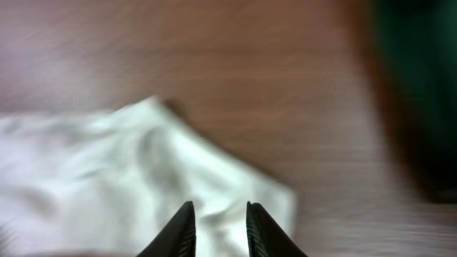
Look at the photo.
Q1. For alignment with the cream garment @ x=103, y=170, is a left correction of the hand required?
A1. yes

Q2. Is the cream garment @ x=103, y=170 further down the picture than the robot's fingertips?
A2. No.

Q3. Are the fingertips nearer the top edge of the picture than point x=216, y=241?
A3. Yes.

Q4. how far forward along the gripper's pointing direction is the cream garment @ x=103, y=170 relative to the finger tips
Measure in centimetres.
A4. 6.5 cm forward.

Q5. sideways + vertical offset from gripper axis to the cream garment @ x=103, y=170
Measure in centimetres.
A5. 8.8 cm left; 2.5 cm down.

